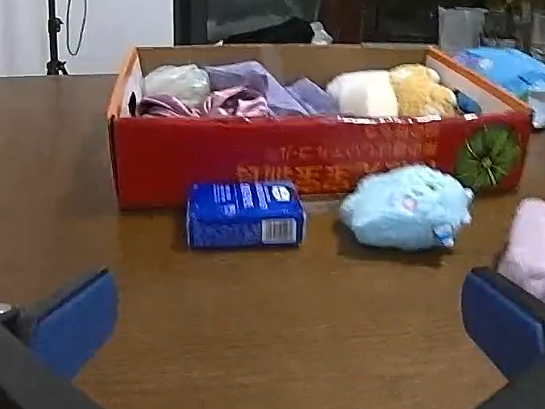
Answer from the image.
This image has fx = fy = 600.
Is the light blue plush located at (x=409, y=214) more or less of a hazard to an arm working on the left side of the view than to one on the right?
a) more b) less
b)
For an observer way out past the light blue plush located at (x=409, y=214) and the yellow plush located at (x=421, y=89), facing the camera, which would be the background object, the yellow plush located at (x=421, y=89) or the light blue plush located at (x=409, y=214)?
a) the light blue plush b) the yellow plush
a)
Of the two sideways gaps around the yellow plush located at (x=421, y=89), is the gap to the left border the larger one?
a) no b) yes
b)
When adding a border on one side to centre the white plush located at (x=360, y=93), which side gets the border, right or left?
a) left b) right
b)
Which way should the camera pan to push the light blue plush located at (x=409, y=214) further from the centre of the view, right or left?
a) right b) left
b)
If a crop mistakenly cut the white plush located at (x=360, y=93) out of the photo, which half was removed, left or right?
a) left b) right
b)
